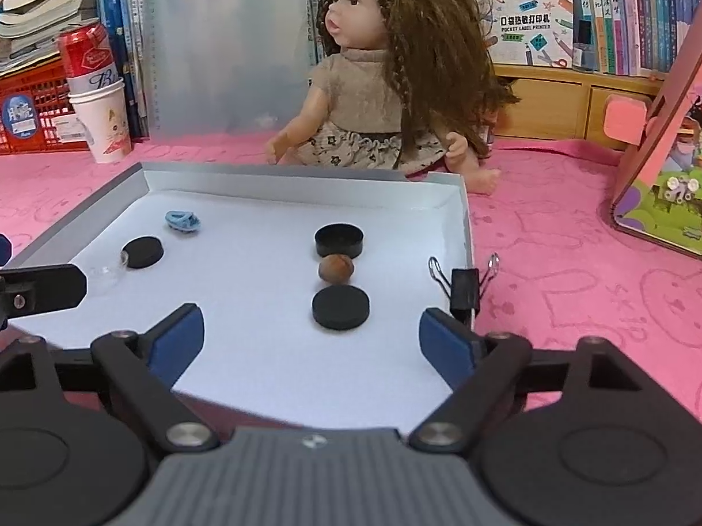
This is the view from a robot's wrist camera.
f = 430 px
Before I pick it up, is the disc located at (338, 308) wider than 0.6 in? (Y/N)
Y
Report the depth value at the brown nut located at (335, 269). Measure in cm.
The camera sees the brown nut located at (335, 269) at a depth of 26.3 cm.
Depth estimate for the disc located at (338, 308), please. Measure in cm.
Measured from the camera, the disc located at (338, 308) is 24.1 cm away.
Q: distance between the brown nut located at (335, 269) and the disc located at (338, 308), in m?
A string stretched from the brown nut located at (335, 269) to the disc located at (338, 308) would measure 0.029 m.
